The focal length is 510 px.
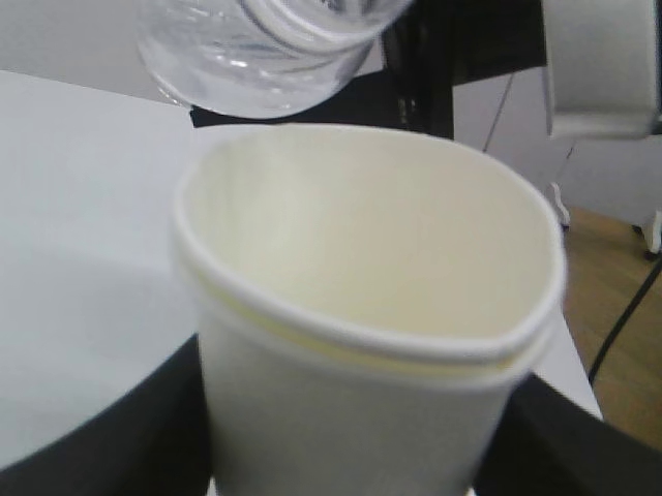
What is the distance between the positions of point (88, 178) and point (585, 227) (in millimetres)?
1965

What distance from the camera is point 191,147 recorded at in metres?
0.460

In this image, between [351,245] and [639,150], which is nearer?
[351,245]

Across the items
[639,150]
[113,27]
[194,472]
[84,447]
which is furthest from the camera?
[639,150]

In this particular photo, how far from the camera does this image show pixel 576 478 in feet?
0.212

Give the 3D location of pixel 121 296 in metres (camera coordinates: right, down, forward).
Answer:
(-0.118, 0.037, 0.289)

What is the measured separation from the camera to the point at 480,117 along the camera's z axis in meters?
1.775

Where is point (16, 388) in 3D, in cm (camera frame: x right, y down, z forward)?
(-14.1, 7.0, 22.9)

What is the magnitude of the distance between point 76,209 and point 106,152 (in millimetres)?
89

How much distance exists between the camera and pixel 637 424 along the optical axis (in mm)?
1191

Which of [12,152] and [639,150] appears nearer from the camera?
[12,152]

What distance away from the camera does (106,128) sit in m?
0.461

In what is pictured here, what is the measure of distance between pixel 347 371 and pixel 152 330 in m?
0.228

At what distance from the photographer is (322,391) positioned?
70 millimetres

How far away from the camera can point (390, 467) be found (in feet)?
0.252

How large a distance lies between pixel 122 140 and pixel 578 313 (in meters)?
1.435

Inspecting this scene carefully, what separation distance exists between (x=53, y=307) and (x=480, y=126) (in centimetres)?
171.0

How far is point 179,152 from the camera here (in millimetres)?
448

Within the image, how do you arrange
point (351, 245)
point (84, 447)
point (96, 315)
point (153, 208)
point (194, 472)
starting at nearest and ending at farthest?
point (84, 447), point (194, 472), point (351, 245), point (96, 315), point (153, 208)

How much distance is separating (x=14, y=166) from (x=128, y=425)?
378 mm

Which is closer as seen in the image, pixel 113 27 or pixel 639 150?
pixel 113 27

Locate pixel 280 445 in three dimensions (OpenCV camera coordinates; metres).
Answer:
(-0.008, 0.033, 0.079)

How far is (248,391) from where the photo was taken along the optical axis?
0.077 m
